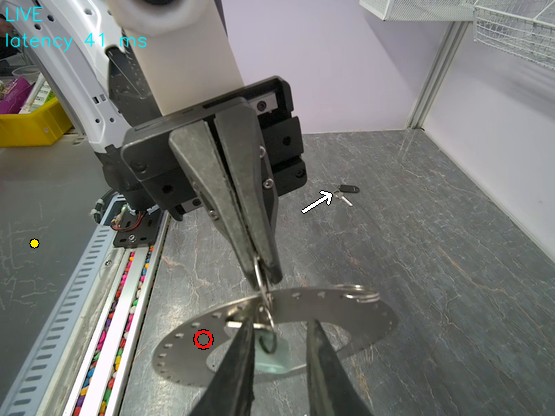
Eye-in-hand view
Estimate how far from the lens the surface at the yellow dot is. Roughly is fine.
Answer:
The surface at the yellow dot appears at a camera distance of 429 mm.
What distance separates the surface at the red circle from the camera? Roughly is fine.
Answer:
The z-distance from the camera to the surface at the red circle is 117 mm.
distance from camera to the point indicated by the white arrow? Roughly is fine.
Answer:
The distance from the camera to the point indicated by the white arrow is 529 mm.
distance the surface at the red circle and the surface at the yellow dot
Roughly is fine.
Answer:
The real-world distance between the surface at the red circle and the surface at the yellow dot is approximately 511 mm.
